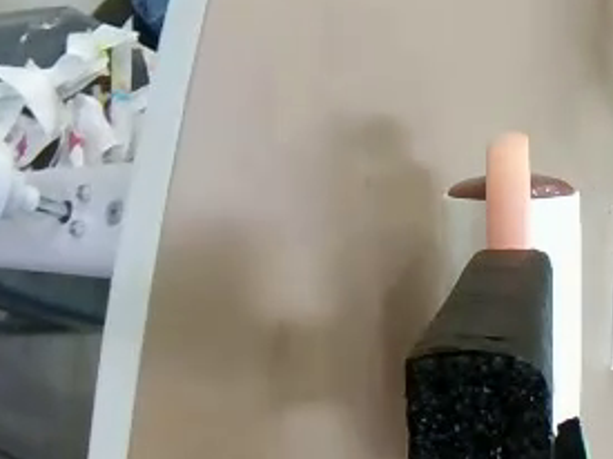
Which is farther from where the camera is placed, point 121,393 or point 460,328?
point 121,393

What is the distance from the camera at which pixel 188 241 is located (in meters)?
0.197

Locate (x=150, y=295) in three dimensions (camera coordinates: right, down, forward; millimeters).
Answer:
(-37, 15, 189)

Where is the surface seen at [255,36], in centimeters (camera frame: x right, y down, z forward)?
(-1.5, -5.2, 21.5)

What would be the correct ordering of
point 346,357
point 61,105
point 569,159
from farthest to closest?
point 61,105 → point 569,159 → point 346,357

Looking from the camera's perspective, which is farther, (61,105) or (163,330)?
(61,105)

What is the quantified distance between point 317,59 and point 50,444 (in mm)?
940

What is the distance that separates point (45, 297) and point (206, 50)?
0.544 m

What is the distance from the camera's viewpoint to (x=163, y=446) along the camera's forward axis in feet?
0.623

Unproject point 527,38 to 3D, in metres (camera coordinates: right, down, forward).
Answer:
(0.098, -0.087, 0.349)

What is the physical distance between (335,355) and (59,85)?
0.491m

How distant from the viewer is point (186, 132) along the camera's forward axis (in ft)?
0.645

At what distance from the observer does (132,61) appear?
0.718m

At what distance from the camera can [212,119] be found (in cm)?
20.4

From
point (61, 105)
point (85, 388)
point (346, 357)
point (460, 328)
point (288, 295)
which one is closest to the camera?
point (460, 328)

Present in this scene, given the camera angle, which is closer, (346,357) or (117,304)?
(117,304)

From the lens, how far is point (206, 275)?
0.663ft

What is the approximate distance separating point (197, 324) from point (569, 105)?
0.260 m

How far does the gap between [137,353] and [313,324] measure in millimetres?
64

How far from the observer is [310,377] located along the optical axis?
23.4 centimetres

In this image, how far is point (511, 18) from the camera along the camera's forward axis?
0.335 meters

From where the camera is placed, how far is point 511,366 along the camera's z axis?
0.313ft

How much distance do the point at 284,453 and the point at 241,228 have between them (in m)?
0.065
